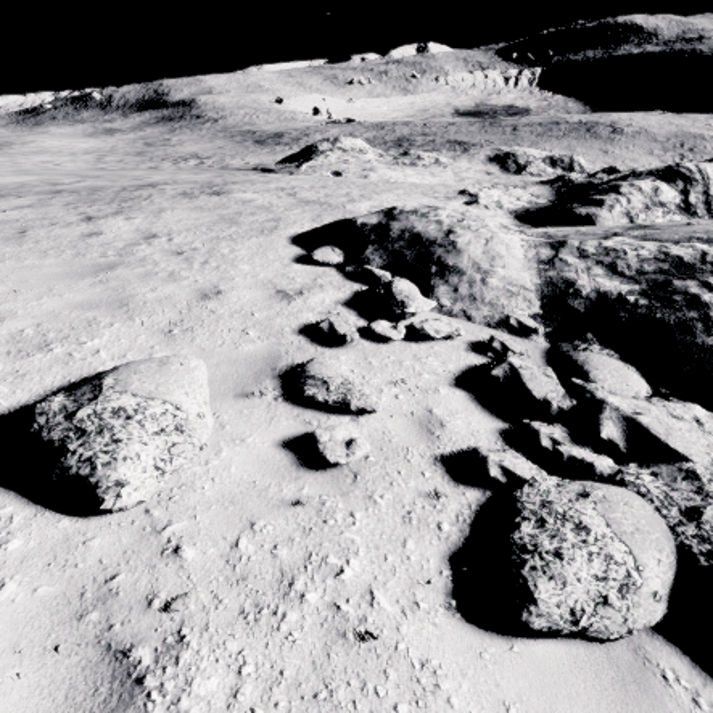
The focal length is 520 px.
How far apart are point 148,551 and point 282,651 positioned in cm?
117

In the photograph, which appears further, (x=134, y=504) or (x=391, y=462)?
(x=391, y=462)

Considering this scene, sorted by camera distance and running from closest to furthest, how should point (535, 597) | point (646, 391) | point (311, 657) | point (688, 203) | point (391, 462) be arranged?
point (311, 657) → point (535, 597) → point (391, 462) → point (646, 391) → point (688, 203)

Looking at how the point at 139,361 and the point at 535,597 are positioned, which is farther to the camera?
the point at 139,361

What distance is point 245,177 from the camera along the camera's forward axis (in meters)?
25.1

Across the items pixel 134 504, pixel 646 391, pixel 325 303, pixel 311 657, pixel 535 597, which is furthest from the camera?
pixel 325 303

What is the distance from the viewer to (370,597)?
11.4 feet

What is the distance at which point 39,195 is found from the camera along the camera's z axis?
15.6 m

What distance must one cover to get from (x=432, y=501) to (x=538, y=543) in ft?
3.22

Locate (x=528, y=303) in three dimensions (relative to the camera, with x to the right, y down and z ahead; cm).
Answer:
(298, -92, 856)

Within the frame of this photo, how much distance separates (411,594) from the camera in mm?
3524

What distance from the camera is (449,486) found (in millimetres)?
4542

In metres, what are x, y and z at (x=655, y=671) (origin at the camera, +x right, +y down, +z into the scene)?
(1.94, 2.04, 3.17)

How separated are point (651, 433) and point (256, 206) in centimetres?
1238

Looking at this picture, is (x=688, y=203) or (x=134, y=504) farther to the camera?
(x=688, y=203)

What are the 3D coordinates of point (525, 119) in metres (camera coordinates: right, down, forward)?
(20.93, -29.11, 60.98)

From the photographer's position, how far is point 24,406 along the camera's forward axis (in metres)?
4.99

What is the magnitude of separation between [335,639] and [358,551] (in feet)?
2.29

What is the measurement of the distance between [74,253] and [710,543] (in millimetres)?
9767

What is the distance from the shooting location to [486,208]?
20.7m

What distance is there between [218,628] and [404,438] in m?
2.45

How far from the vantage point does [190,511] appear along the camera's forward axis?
158 inches

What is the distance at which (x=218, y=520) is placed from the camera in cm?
395
